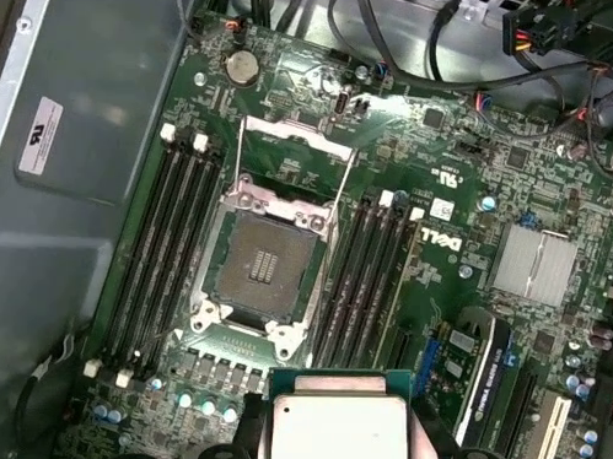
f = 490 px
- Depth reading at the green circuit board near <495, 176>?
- about 12.0 inches
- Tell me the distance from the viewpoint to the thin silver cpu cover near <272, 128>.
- about 9.8 inches
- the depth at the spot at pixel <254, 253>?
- about 11.7 inches
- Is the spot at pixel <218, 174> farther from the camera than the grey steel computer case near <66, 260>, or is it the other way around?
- the spot at pixel <218, 174>
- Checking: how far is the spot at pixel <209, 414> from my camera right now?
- about 11.5 inches
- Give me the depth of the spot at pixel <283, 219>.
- about 11.8 inches
